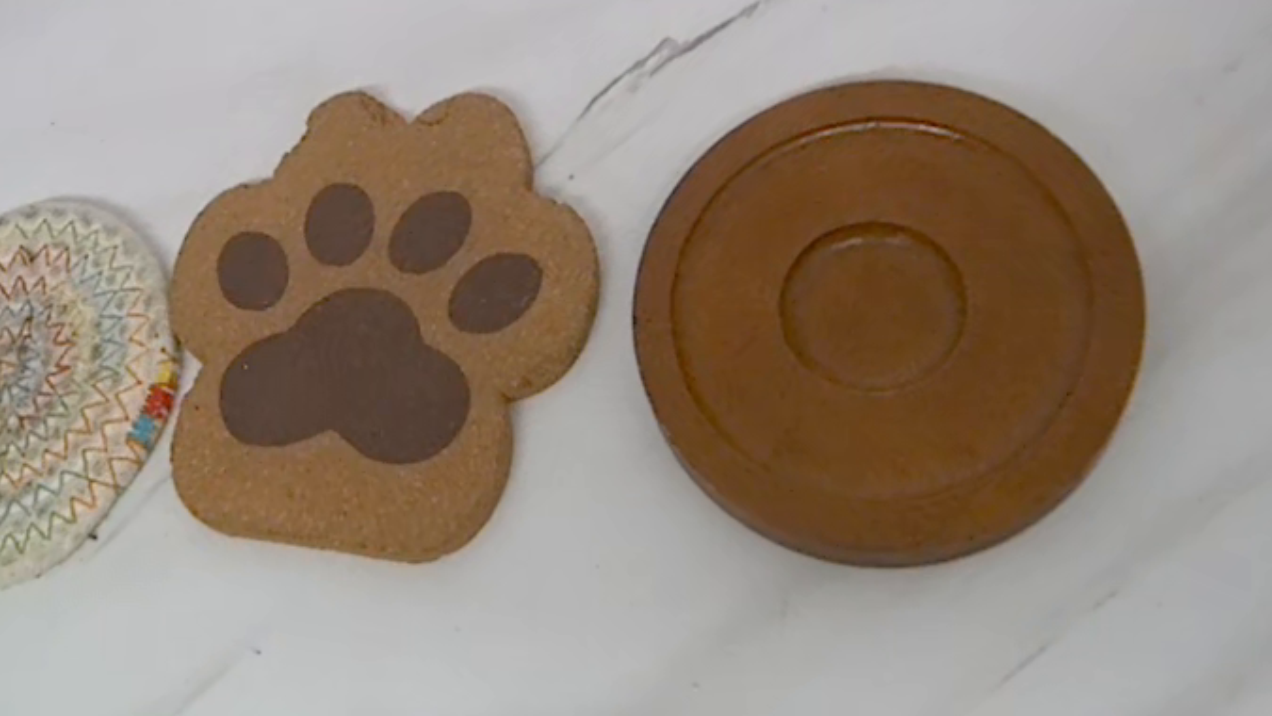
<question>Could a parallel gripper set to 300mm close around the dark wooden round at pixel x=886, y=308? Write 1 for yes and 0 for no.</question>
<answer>1</answer>
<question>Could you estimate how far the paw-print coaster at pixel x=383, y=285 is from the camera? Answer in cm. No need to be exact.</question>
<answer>33cm</answer>
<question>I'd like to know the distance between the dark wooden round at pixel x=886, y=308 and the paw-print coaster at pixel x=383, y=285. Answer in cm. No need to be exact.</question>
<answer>12cm</answer>
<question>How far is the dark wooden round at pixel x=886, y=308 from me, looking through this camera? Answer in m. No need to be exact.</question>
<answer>0.28m</answer>
